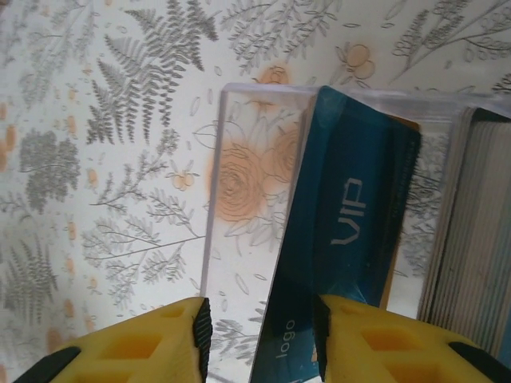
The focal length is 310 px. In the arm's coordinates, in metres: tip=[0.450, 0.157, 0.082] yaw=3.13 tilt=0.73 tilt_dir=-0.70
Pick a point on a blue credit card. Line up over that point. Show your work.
Blue credit card: at (351, 215)
Going straight down, the gripper lands at: (339, 265)
Offset right in the picture: about 0.022 m
Offset up in the picture: about 0.027 m
Picture right, in the arm's axes = (cos(yaw), sin(yaw)) = (cos(3.13), sin(3.13)) = (-1.000, 0.012)
Picture up, in the arm's axes = (-sin(yaw), cos(yaw)) = (-0.012, -1.000)
Move = offset right * picture right + offset up * picture up = 0.022 * (-1.000, 0.012) + 0.027 * (-0.012, -1.000) = (-0.022, -0.027) m
Goal = tip + move = (0.450, 0.157) + (-0.022, -0.027) = (0.428, 0.130) m
Distance to move = sqrt((-0.022)^2 + (-0.027)^2) = 0.035 m
Lined up already (within 0.02 m)? 0.035 >= 0.02, so no
